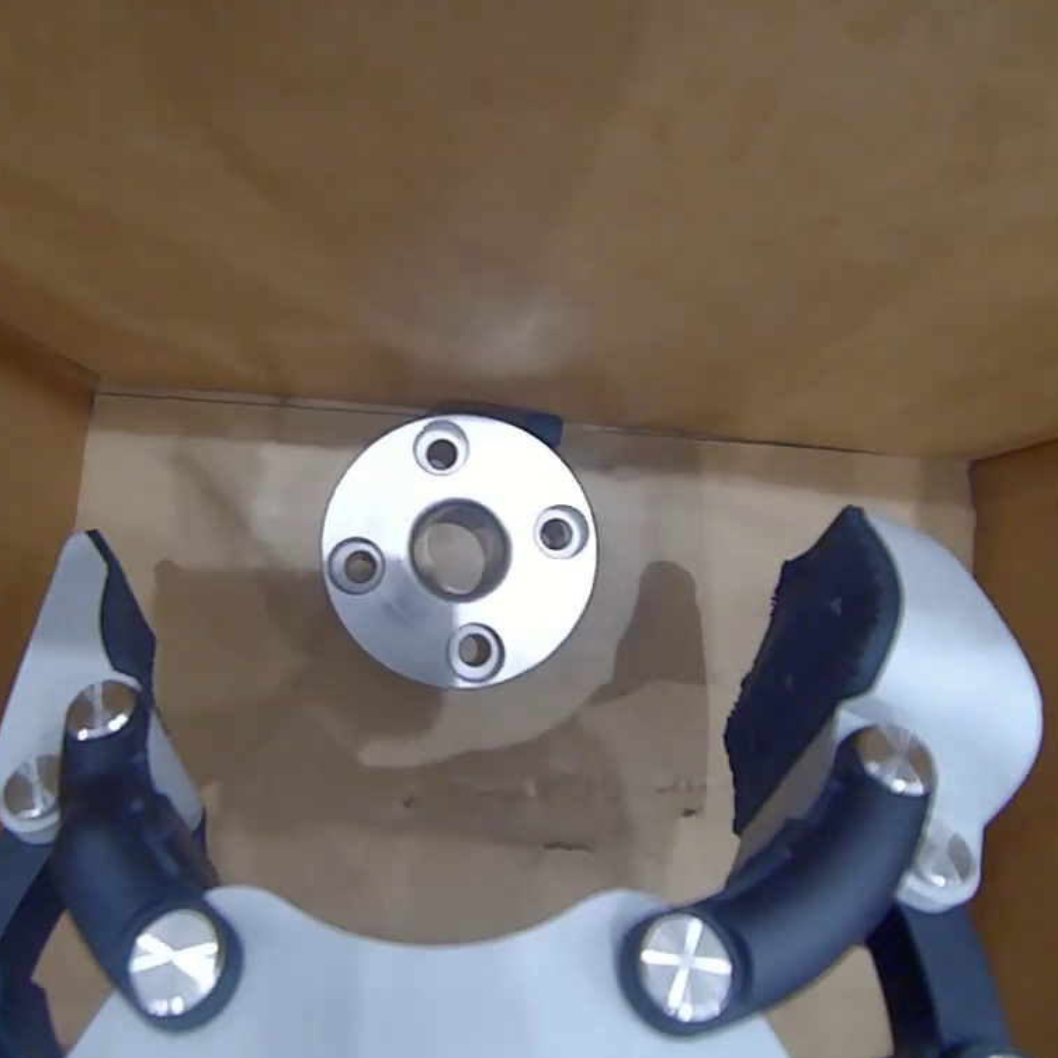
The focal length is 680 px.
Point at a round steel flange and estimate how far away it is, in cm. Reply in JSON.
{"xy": [460, 555], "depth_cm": 15.8}
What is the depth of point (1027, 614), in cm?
14.0
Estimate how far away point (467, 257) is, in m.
0.087
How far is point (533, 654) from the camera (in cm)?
14.1
